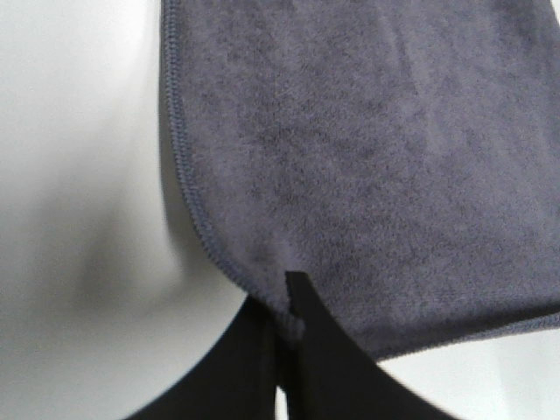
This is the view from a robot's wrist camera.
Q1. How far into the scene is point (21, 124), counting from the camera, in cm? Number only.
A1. 13.3

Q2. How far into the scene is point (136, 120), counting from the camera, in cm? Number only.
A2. 15.3

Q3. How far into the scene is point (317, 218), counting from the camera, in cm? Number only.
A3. 17.6

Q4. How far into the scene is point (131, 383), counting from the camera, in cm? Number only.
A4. 13.7

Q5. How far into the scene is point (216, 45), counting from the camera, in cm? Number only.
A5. 17.4

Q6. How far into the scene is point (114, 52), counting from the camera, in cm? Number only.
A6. 15.3

